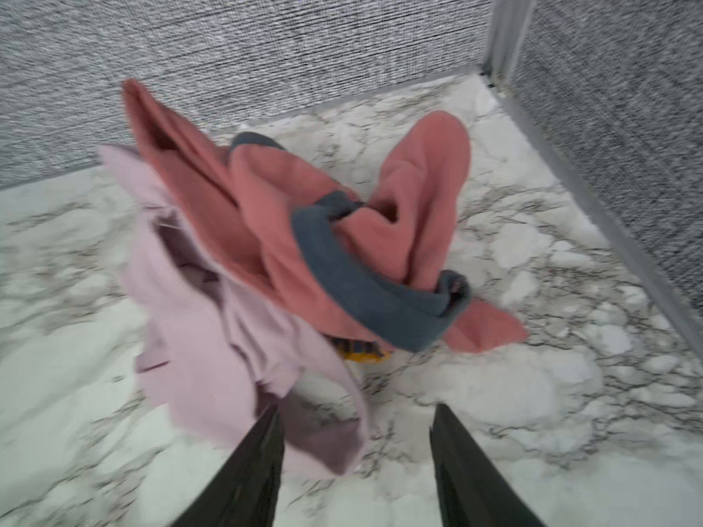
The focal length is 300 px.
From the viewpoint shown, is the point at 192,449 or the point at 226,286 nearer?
the point at 226,286

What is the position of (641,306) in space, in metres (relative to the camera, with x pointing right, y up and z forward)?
(0.233, -0.032, 0.231)

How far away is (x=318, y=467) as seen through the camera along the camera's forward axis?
185mm

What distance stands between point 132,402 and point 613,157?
511mm

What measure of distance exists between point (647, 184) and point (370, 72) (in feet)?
1.147

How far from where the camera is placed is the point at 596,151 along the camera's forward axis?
0.324 meters

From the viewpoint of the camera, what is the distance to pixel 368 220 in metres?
0.133

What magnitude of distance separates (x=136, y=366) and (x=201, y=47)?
344mm

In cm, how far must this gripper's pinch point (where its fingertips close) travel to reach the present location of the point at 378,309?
3.8

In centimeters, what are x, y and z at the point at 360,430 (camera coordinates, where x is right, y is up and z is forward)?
(0.6, -9.7, 18.7)

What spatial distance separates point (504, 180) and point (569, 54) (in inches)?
6.60

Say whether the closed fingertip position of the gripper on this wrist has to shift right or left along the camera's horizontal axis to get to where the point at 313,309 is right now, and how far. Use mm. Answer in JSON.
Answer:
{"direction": "left", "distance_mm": 18}

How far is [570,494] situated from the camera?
0.187 m

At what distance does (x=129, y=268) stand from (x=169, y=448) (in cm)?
14.4

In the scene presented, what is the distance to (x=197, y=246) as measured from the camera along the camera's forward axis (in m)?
0.171

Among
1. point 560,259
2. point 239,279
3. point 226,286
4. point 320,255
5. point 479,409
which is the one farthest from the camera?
point 560,259

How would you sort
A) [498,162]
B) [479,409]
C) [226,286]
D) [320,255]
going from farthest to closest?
[498,162] → [479,409] → [226,286] → [320,255]

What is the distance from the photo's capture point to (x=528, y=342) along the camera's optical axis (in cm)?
23.0

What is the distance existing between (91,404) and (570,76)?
1.874 feet

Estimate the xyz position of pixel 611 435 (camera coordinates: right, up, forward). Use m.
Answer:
(0.176, -0.108, 0.197)

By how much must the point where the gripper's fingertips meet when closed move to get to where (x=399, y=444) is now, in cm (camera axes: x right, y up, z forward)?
(3.2, -7.2, 11.5)

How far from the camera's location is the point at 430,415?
217 mm

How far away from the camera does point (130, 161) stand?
0.193m

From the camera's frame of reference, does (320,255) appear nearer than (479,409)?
Yes

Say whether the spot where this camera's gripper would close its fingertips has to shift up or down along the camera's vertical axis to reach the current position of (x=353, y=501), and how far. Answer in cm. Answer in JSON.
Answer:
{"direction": "down", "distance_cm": 10.0}

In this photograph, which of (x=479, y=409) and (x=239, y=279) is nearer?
(x=239, y=279)

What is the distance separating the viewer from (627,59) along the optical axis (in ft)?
0.874
